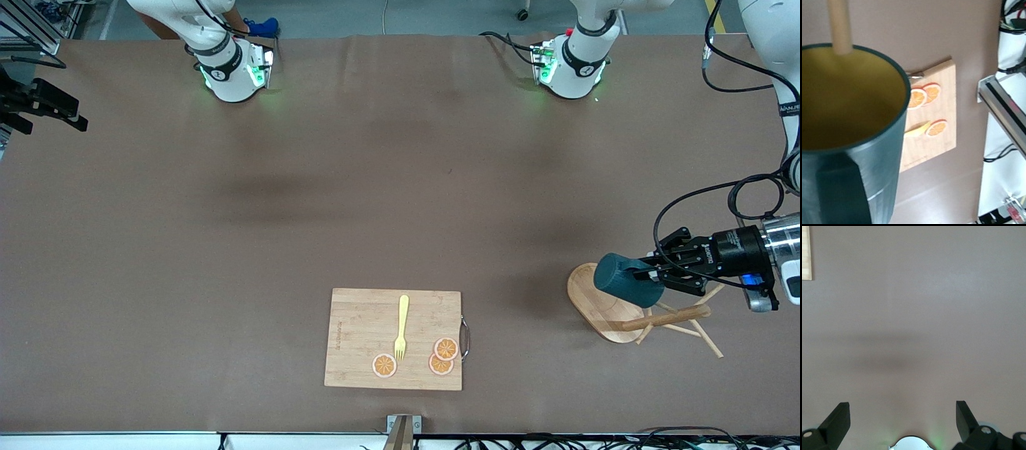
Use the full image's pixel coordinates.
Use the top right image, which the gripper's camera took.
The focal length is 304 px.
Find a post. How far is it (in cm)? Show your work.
Position in the image: (836, 1)
Edge pixels: (827, 5), (847, 2)
Apparent span = √((847 - 827)² + (5 - 2)²) = 20 px
Physical span ≈ 2.5 cm
Distance = focal length × physical span / apparent span = 304 × 2.5 / 20 = 38.0 cm
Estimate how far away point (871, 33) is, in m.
0.455
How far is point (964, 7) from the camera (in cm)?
47.7
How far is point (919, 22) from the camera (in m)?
0.469
